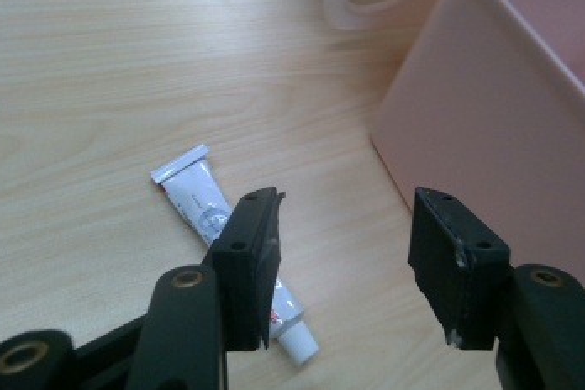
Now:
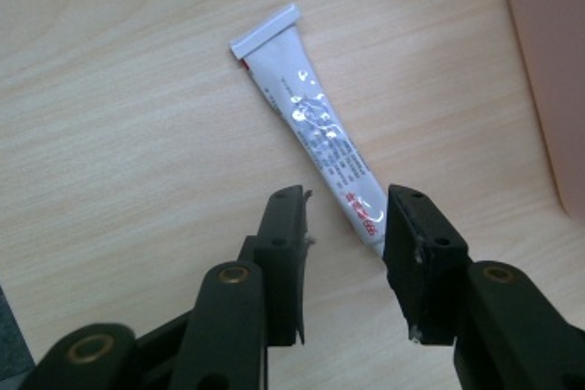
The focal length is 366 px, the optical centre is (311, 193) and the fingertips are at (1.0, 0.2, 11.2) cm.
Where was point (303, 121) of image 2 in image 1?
[209, 227]
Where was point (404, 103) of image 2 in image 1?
[301, 215]
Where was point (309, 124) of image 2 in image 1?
[214, 228]
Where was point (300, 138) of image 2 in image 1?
[206, 241]
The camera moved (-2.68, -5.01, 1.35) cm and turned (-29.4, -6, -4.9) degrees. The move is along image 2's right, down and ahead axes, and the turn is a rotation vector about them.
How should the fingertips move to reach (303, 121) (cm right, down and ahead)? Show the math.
Match in image 1: (209, 227)
Lens distortion: small
Without the rotation = (209, 227) rotated by (29.4, 6, 4.9) degrees = (248, 23)
Disparity in y = 23 - 121 = -98 px
Pixels from centre = 23 - 193 = -170 px
Depth = (focal length × move down - pixels from centre × move ahead) / disparity = (366 × (-5.01) - (-170) × 1.35) / (-98) = (-1833.66 - (-229.5)) / (-98) = -1604.16 / (-98) = 16.4 cm
Right of the camera = (x - centre x) × depth / focal length = (303 - 311) × 16.4 / 366 = -0.4 cm
Down from the camera = (y - centre y) × depth / focal length = (121 - 193) × 16.4 / 366 = -3.2 cm
Offset = (right, down, depth) - fingertips = (-0.4, -3.2, 16.4) - (1.0, 0.2, 11.2) = (-1.4, -3.4, 5.2) cm
Between the fingers? no
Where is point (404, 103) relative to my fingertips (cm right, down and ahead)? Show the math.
Match in image 1: (301, 215)
Lens distortion: small
Without the rotation = (301, 215) rotated by (29.4, 6, 4.9) degrees = (348, 15)
Disparity in y = 15 - 103 = -88 px
Pixels from centre = 15 - 193 = -178 px
Depth = (focal length × move down - pixels from centre × move ahead) / disparity = (366 × (-5.01) - (-178) × 1.35) / (-88) = (-1833.66 - (-240.3)) / (-88) = -1593.36 / (-88) = 18.1 cm
Right of the camera = (x - centre x) × depth / focal length = (404 - 311) × 18.1 / 366 = 4.6 cm
Down from the camera = (y - centre y) × depth / focal length = (103 - 193) × 18.1 / 366 = -4.5 cm
Offset = (right, down, depth) - fingertips = (4.6, -4.5, 18.1) - (1.0, 0.2, 11.2) = (3.6, -4.7, 6.9) cm
Between the fingers? no
